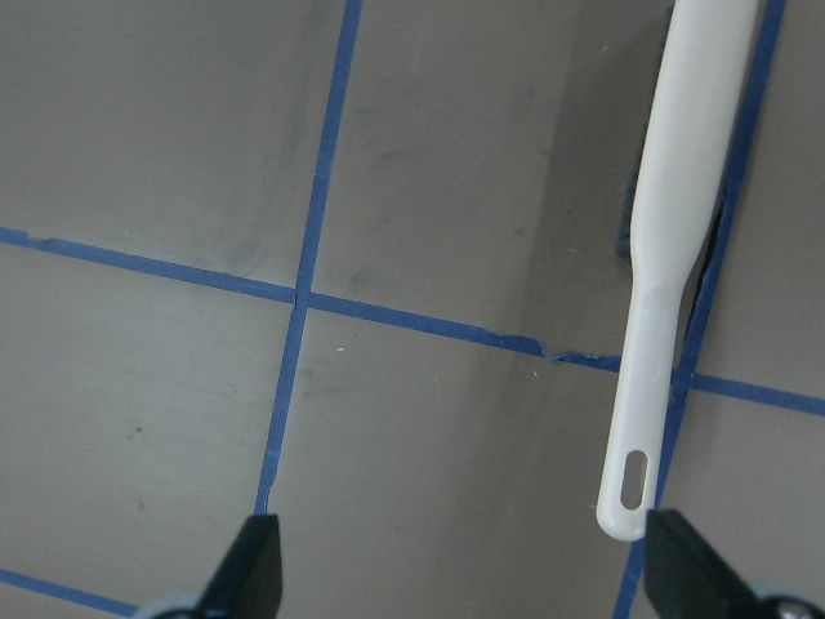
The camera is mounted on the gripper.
The horizontal offset in the image from the tool tip to the brush handle at pixel (712, 31) is 13.1cm right.
The gripper's vertical error to the brush handle at pixel (712, 31), expressed in its own frame, is 18.1cm up.
The approach-axis offset between the TCP and the brush handle at pixel (712, 31) is 14.3cm.
